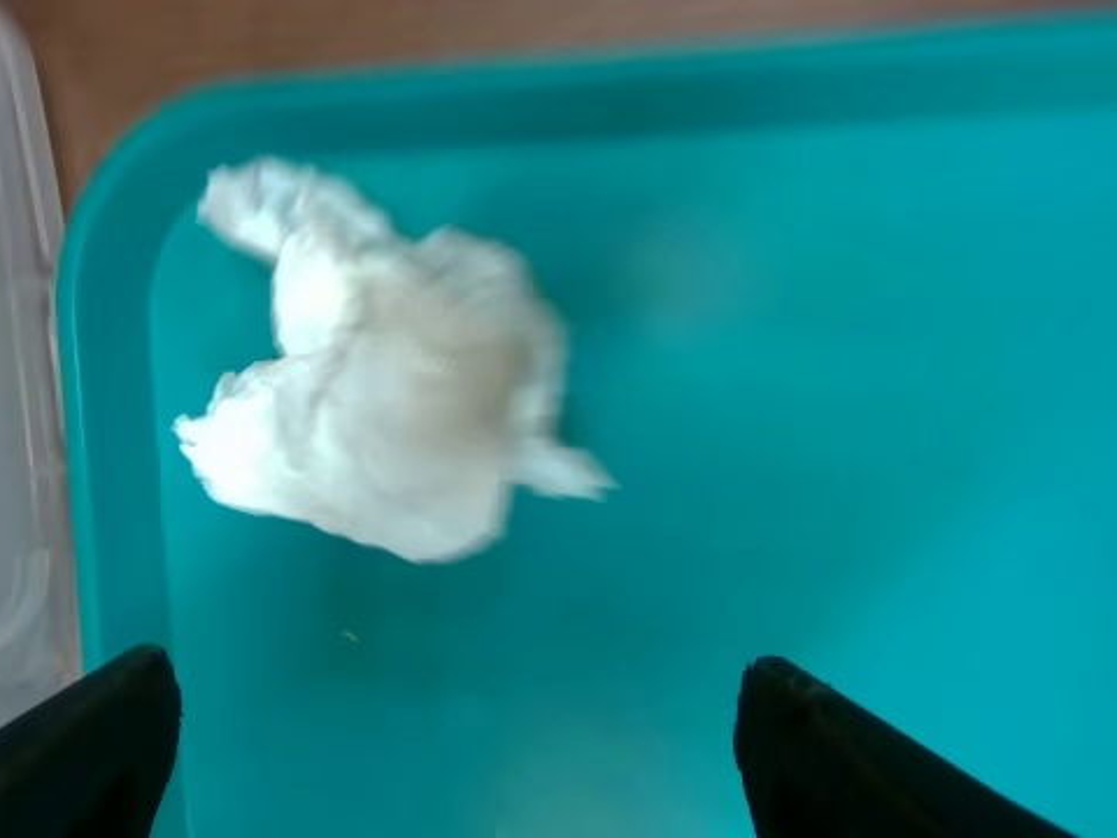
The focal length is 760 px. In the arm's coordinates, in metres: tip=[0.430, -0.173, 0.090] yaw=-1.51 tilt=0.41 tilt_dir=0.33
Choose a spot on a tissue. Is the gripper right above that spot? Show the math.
Tissue: pixel (389, 399)
Spot straight below the gripper: (500, 533)
Offset right in the picture ≈ -0.022 m
Offset up in the picture ≈ 0.033 m
Picture right, in the arm's axes = (cos(yaw), sin(yaw)) = (cos(-1.51), sin(-1.51)) = (0.061, -0.998)
Picture up, in the arm's axes = (-sin(yaw), cos(yaw)) = (0.998, 0.061)
Move = offset right * picture right + offset up * picture up = -0.022 * (0.061, -0.998) + 0.033 * (0.998, 0.061) = (0.032, 0.024) m
Target = tip + move = (0.430, -0.173) + (0.032, 0.024) = (0.462, -0.149) m
Distance to move = sqrt(0.032^2 + 0.024^2) = 0.040 m
Lined up (within 0.02 m)? 0.040 >= 0.02, so no
